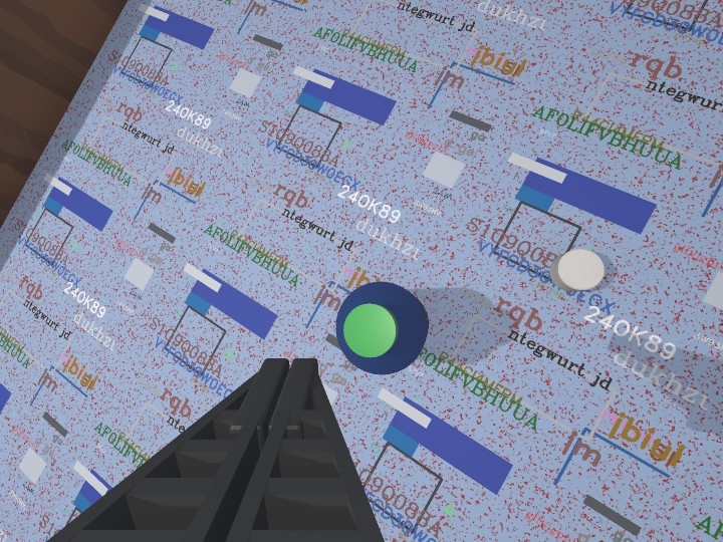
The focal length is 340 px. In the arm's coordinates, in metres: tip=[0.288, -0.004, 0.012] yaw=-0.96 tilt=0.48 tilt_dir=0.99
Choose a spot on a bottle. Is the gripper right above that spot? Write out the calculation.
Bottle: at (381, 327)
Going straight down, the gripper lands at: (368, 342)
Offset right in the picture ~ 0.007 m
Offset up in the picture ~ 0.008 m
Picture right, in the arm's axes = (cos(yaw), sin(yaw)) = (cos(-0.96), sin(-0.96)) = (0.574, -0.819)
Picture up, in the arm's axes = (-sin(yaw), cos(yaw)) = (0.819, 0.574)
Move = offset right * picture right + offset up * picture up = 0.007 * (0.574, -0.819) + 0.008 * (0.819, 0.574) = (0.011, -0.001) m
New position = tip + move = (0.288, -0.004) + (0.011, -0.001) = (0.299, -0.005) m
Distance to move = sqrt(0.011**2 + (-0.001)**2) = 0.011 m
Lined up (within 0.02 m)? 0.011 < 0.02, so yes
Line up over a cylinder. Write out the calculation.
Cylinder: at (577, 270)
Going straight down, the gripper lands at: (368, 342)
Offset right in the picture ~ 0.148 m
Offset up in the picture ~ 0.048 m
Picture right, in the arm's axes = (cos(yaw), sin(yaw)) = (cos(-0.96), sin(-0.96)) = (0.574, -0.819)
Picture up, in the arm's axes = (-sin(yaw), cos(yaw)) = (0.819, 0.574)
Move = offset right * picture right + offset up * picture up = 0.148 * (0.574, -0.819) + 0.048 * (0.819, 0.574) = (0.124, -0.094) m
New position = tip + move = (0.288, -0.004) + (0.124, -0.094) = (0.412, -0.098) m
Distance to move = sqrt(0.124**2 + (-0.094)**2) = 0.156 m
Lined up already (within 0.02 m)? 0.156 >= 0.02, so no
